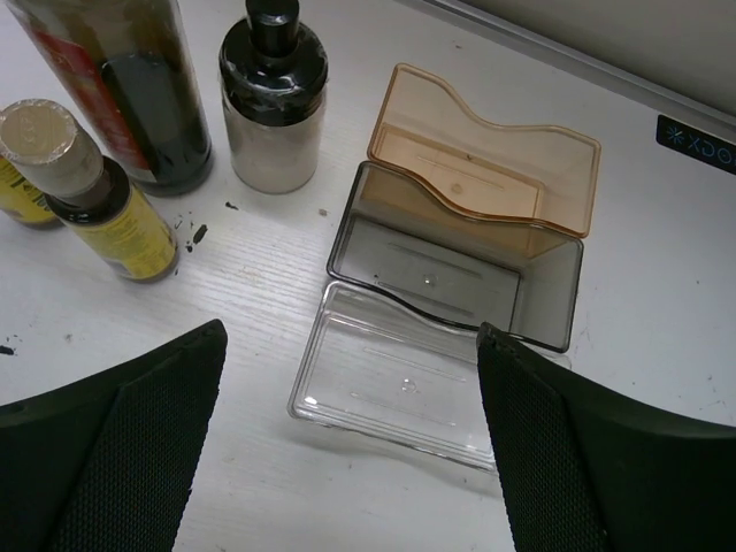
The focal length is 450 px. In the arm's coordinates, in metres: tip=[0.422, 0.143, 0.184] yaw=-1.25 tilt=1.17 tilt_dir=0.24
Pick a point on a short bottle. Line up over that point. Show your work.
Short bottle: at (87, 189)
Spot straight below the gripper: (312, 372)
Offset right in the picture: about -0.107 m
Offset up in the picture: about 0.064 m
Picture right, in the arm's axes = (cos(yaw), sin(yaw)) = (cos(-1.25), sin(-1.25)) = (0.315, -0.949)
Picture up, in the arm's axes = (-sin(yaw), cos(yaw)) = (0.949, 0.315)
Move = offset right * picture right + offset up * picture up = -0.107 * (0.315, -0.949) + 0.064 * (0.949, 0.315) = (0.027, 0.122) m
Target = tip + move = (0.422, 0.143) + (0.027, 0.122) = (0.449, 0.265) m
Distance to move = sqrt(0.027^2 + 0.122^2) = 0.125 m
Lined up before the move (within 0.02 m)? 0.125 >= 0.02, so no
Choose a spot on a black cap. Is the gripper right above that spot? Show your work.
Black cap: at (269, 29)
Spot straight below the gripper: (312, 372)
Offset right in the picture: about -0.037 m
Offset up in the picture: about 0.148 m
Picture right, in the arm's axes = (cos(yaw), sin(yaw)) = (cos(-1.25), sin(-1.25)) = (0.315, -0.949)
Picture up, in the arm's axes = (-sin(yaw), cos(yaw)) = (0.949, 0.315)
Move = offset right * picture right + offset up * picture up = -0.037 * (0.315, -0.949) + 0.148 * (0.949, 0.315) = (0.129, 0.082) m
Target = tip + move = (0.422, 0.143) + (0.129, 0.082) = (0.551, 0.225) m
Distance to move = sqrt(0.129^2 + 0.082^2) = 0.153 m
Lined up (within 0.02 m)? 0.153 >= 0.02, so no
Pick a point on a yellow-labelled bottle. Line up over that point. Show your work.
Yellow-labelled bottle: at (21, 200)
Spot straight below the gripper: (312, 372)
Offset right in the picture: about -0.176 m
Offset up in the picture: about 0.090 m
Picture right, in the arm's axes = (cos(yaw), sin(yaw)) = (cos(-1.25), sin(-1.25)) = (0.315, -0.949)
Picture up, in the arm's axes = (-sin(yaw), cos(yaw)) = (0.949, 0.315)
Move = offset right * picture right + offset up * picture up = -0.176 * (0.315, -0.949) + 0.090 * (0.949, 0.315) = (0.030, 0.195) m
Target = tip + move = (0.422, 0.143) + (0.030, 0.195) = (0.452, 0.338) m
Distance to move = sqrt(0.030^2 + 0.195^2) = 0.197 m
Lined up before the move (within 0.02 m)? 0.197 >= 0.02, so no
